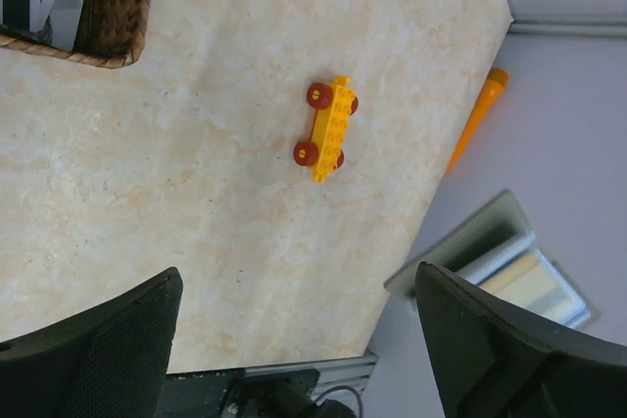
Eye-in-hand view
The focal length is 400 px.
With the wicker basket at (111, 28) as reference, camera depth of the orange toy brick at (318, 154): farther.
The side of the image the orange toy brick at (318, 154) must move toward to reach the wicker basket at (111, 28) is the left.
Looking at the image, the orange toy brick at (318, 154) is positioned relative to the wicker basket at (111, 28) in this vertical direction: down.
